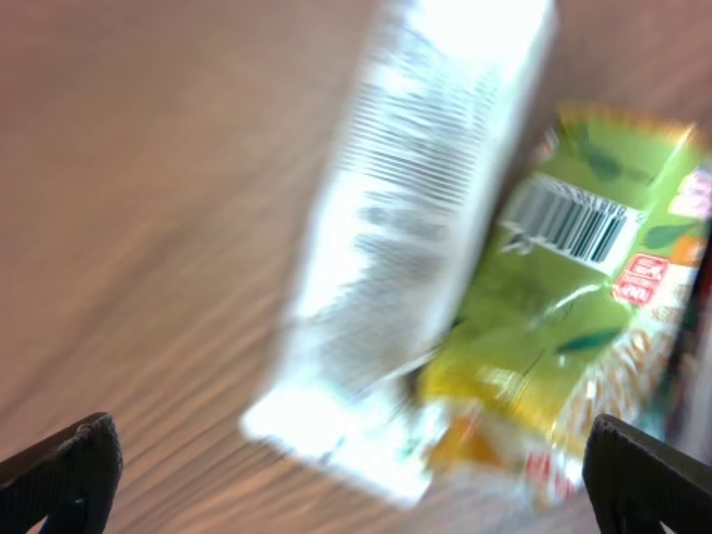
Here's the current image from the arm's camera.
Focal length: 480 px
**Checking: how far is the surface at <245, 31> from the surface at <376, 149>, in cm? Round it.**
~9 cm

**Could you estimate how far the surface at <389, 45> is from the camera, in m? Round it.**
~0.19 m

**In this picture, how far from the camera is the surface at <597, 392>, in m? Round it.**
~0.16 m

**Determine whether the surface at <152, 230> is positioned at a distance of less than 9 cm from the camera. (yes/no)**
No

